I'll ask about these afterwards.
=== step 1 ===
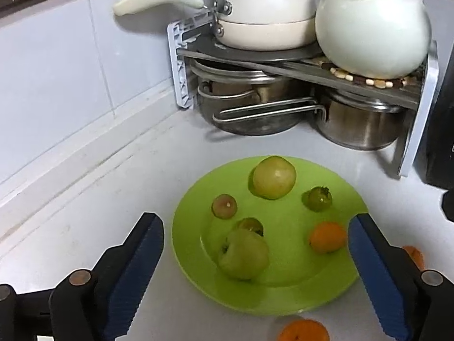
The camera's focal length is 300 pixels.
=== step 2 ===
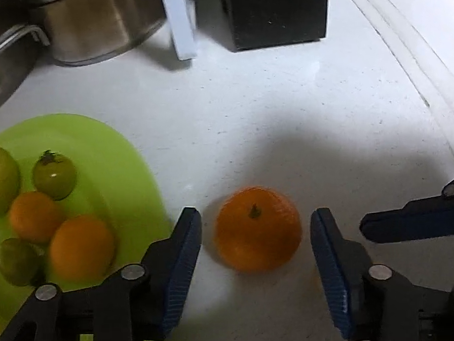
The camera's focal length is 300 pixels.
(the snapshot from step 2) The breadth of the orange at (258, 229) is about 39mm.
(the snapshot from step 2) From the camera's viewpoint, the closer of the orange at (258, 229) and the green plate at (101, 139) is the orange.
